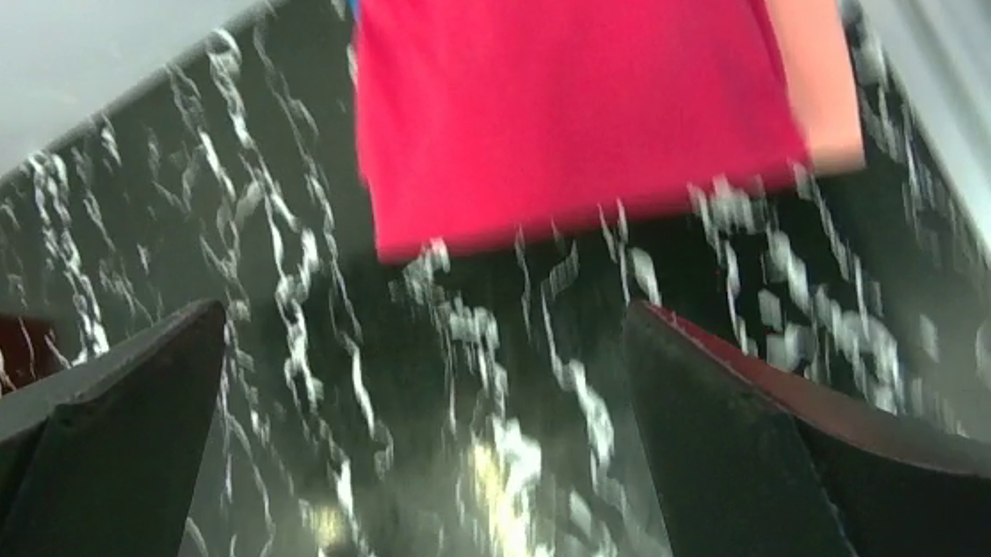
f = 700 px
The gap between the jaw tips and the pink cloth at 566,47 is about 21.7 cm.
